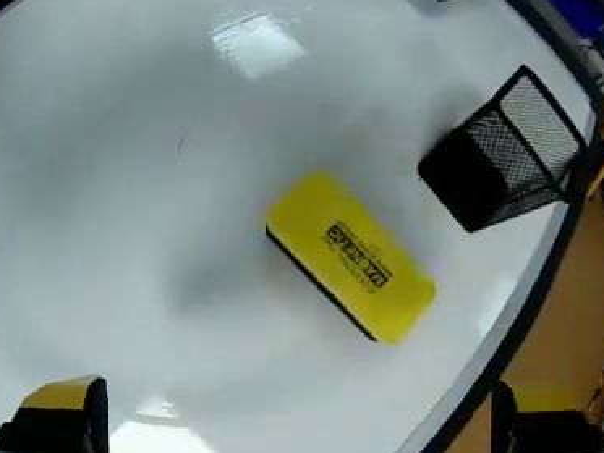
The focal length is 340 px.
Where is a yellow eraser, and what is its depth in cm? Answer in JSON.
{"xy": [318, 222], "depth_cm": 19.5}
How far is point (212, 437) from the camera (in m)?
0.177
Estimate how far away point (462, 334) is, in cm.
22.7
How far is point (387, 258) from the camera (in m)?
0.198
